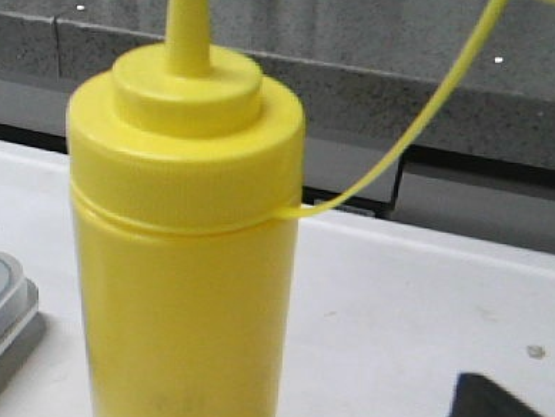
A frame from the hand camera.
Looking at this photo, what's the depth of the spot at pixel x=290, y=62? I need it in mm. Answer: Close to 404 mm.
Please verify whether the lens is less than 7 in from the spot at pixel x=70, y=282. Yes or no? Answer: No
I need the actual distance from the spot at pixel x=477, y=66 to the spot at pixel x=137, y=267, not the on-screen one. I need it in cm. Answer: Approximately 30.2 cm.
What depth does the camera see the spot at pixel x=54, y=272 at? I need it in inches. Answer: Approximately 14.6 in.
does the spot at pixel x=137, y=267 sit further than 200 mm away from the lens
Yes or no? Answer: No
